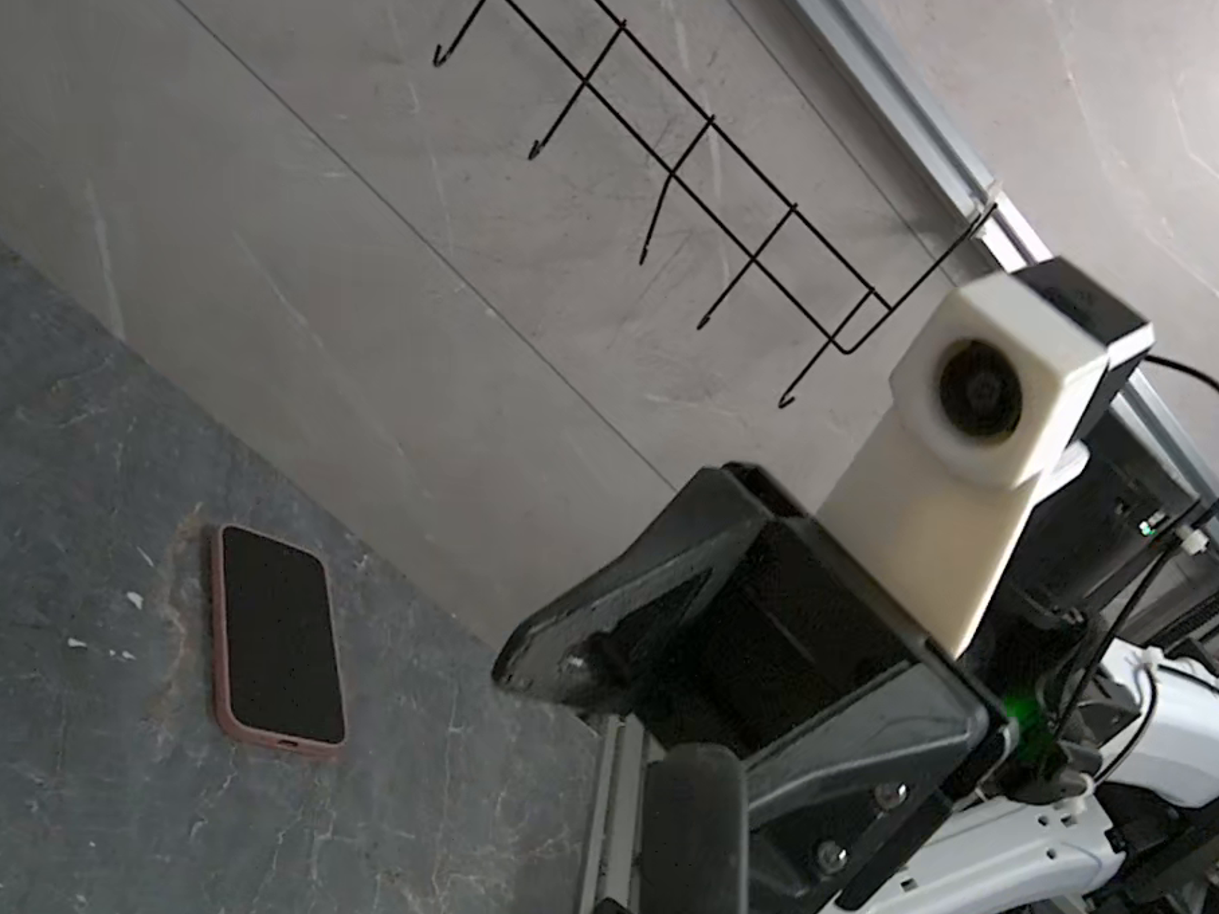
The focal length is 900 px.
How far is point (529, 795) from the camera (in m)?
0.643
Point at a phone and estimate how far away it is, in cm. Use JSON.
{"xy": [279, 695], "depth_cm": 51.9}
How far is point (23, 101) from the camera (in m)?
0.612
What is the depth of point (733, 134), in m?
0.611
